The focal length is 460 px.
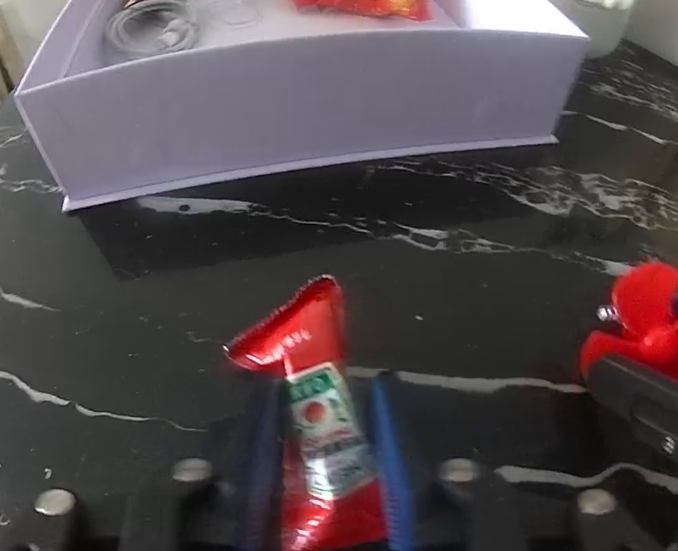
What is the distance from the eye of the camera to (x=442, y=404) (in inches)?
5.16

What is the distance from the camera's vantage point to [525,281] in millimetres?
155

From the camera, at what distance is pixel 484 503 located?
0.070 metres

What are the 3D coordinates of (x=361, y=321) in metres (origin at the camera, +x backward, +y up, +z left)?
(-0.146, -0.015, -0.007)

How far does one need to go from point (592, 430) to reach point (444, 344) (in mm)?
58

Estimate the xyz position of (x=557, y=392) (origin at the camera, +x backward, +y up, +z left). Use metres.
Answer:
(-0.133, -0.038, -0.071)

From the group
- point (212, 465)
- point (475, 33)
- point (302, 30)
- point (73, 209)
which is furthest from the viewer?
point (302, 30)

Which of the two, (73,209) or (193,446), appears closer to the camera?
(193,446)

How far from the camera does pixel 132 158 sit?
6.13 inches

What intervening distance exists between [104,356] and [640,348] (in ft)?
0.558

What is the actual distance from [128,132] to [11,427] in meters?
0.112

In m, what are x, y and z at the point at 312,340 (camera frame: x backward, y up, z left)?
(-0.120, -0.017, 0.007)

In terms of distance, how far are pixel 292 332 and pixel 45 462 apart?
0.091 meters

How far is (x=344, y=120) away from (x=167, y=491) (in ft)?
0.458

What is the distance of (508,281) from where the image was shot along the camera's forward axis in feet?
0.509

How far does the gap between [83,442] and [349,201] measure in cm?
12.7

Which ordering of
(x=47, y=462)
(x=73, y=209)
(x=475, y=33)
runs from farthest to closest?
(x=73, y=209), (x=475, y=33), (x=47, y=462)

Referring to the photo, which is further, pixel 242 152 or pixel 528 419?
pixel 242 152

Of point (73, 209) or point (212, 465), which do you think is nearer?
point (212, 465)

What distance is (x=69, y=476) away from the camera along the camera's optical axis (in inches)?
4.41

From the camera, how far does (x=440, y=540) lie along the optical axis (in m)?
0.067

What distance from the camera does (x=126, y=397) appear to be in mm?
128

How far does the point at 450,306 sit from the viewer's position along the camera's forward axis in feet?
0.489
